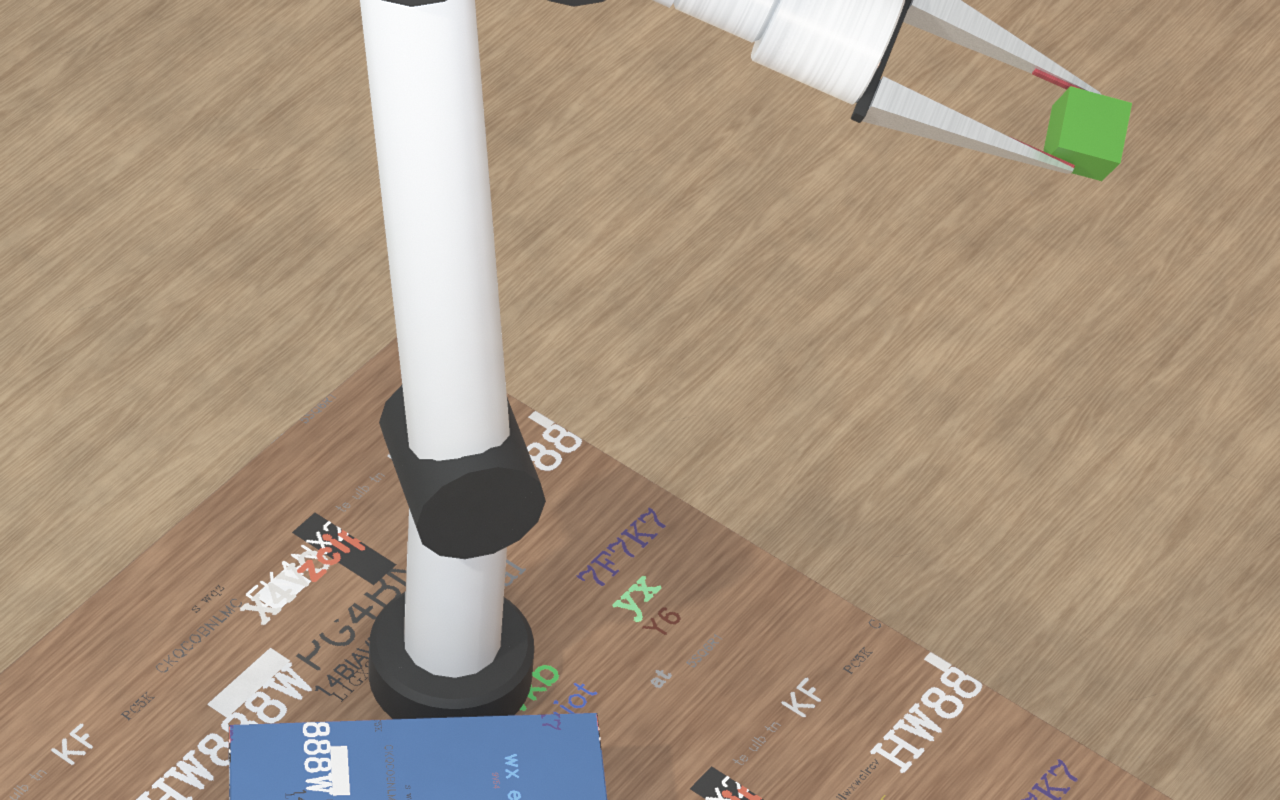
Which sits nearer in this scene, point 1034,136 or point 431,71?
point 431,71

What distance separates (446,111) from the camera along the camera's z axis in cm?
189.3

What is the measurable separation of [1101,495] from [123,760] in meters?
1.28

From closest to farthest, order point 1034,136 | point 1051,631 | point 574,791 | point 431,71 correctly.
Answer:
point 431,71, point 574,791, point 1051,631, point 1034,136

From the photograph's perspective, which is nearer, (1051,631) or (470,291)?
(470,291)

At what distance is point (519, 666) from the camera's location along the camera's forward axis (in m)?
2.23

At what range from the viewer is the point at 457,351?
6.630 ft

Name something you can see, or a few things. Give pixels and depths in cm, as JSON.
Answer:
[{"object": "block", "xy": [1088, 132], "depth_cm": 207.1}]

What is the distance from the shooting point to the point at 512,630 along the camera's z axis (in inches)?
88.44

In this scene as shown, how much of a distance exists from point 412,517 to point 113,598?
0.26 meters

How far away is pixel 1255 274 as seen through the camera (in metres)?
3.48

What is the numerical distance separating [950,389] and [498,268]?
0.41 m

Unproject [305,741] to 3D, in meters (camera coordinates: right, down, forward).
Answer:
(-0.183, 0.187, 2.133)

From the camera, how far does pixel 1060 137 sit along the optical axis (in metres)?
2.07

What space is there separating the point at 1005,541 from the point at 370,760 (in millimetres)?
1204

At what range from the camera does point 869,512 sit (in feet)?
10.67

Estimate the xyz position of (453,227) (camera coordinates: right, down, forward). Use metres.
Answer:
(-0.094, -0.087, 1.953)

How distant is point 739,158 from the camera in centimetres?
353.7
